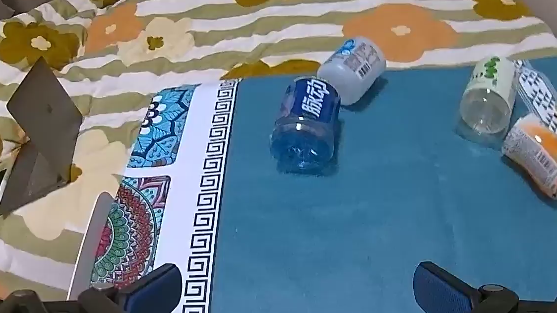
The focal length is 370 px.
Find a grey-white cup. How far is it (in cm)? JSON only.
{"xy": [354, 66], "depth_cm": 40.6}
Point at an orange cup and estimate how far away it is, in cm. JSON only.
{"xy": [542, 153], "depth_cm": 31.3}
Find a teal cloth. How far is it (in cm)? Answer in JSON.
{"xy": [354, 210], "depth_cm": 35.7}
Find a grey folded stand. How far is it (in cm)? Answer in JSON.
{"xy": [41, 130], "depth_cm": 61.4}
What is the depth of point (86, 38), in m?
1.093
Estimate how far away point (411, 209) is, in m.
0.350
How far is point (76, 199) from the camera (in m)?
0.642
